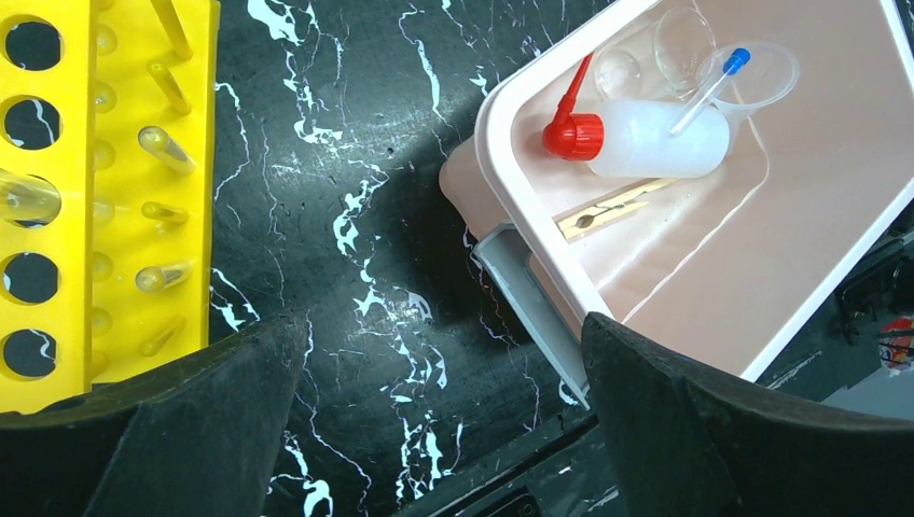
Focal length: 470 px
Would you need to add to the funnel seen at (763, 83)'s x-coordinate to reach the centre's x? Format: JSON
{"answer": "no"}
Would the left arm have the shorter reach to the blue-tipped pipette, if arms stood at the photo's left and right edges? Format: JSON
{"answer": "no"}
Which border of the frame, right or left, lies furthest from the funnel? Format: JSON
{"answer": "left"}
